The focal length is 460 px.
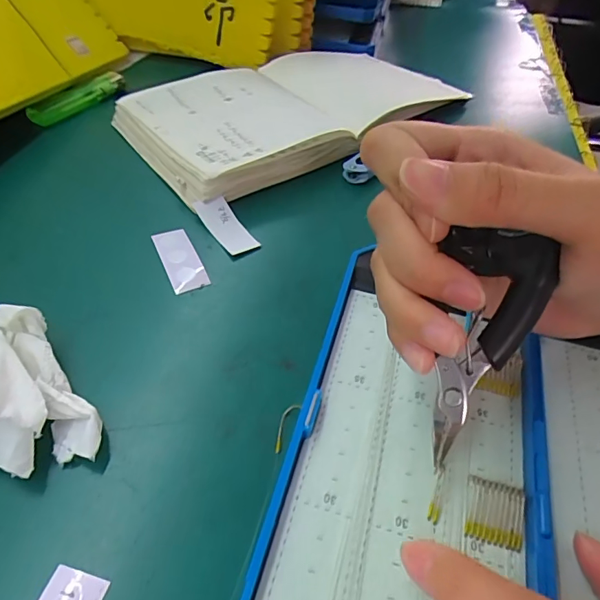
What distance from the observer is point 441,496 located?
6.47 inches

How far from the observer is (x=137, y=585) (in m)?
0.146

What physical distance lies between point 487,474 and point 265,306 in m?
0.121

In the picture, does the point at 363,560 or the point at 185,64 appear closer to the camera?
the point at 363,560

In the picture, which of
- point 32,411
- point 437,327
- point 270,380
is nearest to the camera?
point 437,327

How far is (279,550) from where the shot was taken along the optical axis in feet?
0.493

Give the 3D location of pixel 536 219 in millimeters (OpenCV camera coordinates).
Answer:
(67, -23, 131)

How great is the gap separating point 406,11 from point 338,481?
55.4 centimetres

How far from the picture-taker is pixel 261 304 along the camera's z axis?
0.751 ft

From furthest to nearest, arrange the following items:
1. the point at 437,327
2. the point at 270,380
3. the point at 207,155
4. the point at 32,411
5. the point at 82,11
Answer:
the point at 82,11 → the point at 207,155 → the point at 270,380 → the point at 32,411 → the point at 437,327

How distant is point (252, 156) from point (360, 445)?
0.584 ft

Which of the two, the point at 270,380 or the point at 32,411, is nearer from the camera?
the point at 32,411

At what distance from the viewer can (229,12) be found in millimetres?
380

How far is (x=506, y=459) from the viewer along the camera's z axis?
0.174 metres

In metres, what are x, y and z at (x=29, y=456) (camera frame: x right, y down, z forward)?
(-0.094, 0.054, 0.159)

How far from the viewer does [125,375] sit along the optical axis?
20.1cm

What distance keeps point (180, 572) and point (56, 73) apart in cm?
35.3

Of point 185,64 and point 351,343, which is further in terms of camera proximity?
point 185,64

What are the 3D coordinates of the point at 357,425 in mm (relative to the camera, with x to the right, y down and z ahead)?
(23, 50, 182)

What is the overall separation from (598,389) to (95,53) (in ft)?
1.511

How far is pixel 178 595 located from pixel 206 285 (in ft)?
0.438

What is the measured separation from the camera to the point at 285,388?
19.6cm

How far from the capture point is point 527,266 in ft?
0.491
